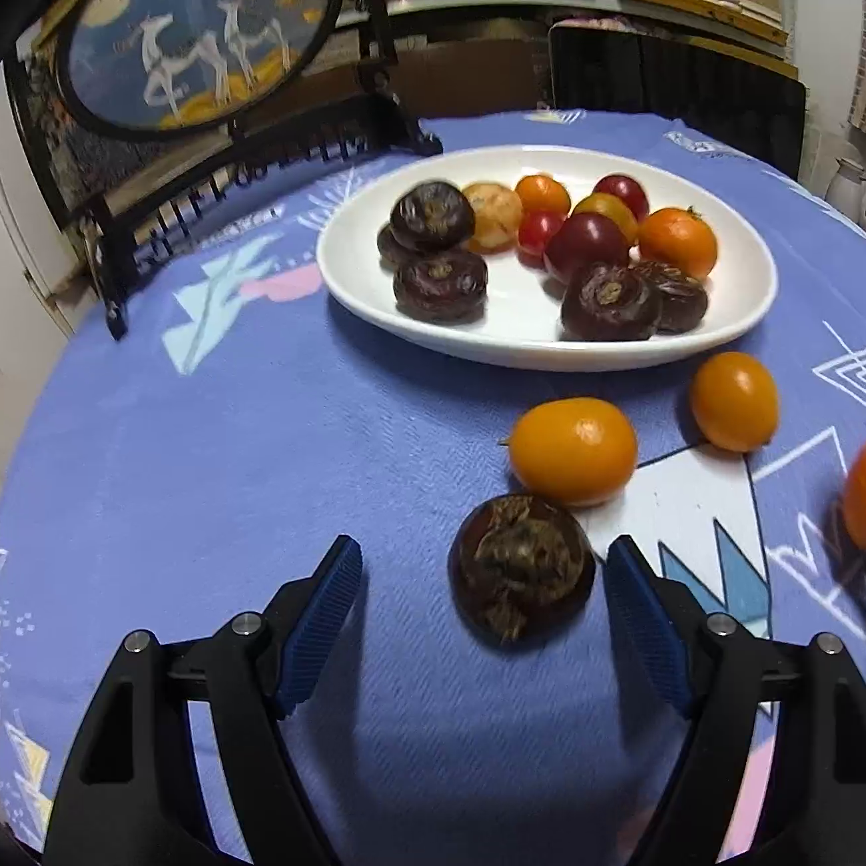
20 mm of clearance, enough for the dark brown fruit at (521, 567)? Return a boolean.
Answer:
False
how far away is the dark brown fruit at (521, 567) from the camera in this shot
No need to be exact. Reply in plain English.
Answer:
The dark brown fruit at (521, 567) lies at roughly 0.10 m from the camera.
